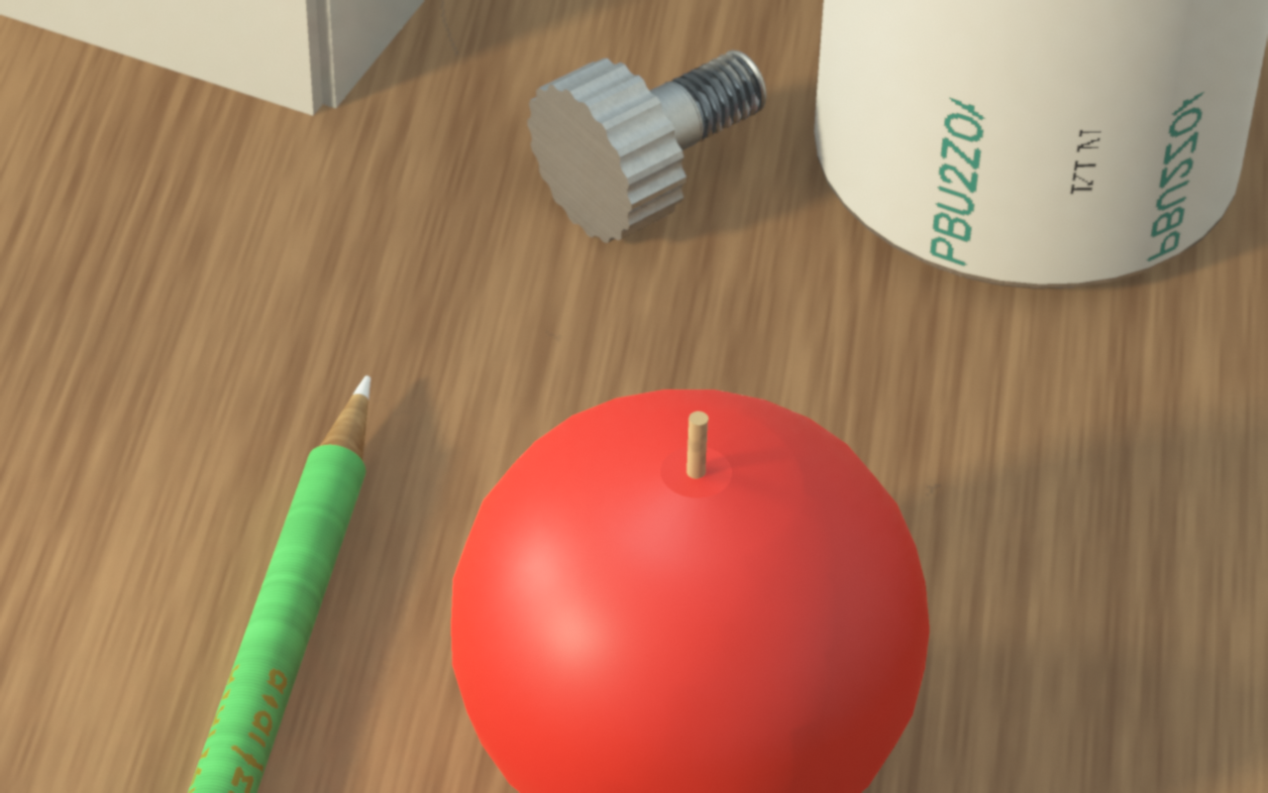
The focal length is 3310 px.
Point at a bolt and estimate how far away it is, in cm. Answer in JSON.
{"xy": [632, 137], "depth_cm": 54.4}
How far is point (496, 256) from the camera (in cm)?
56.0
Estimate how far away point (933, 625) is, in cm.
50.3
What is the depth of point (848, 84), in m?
0.55
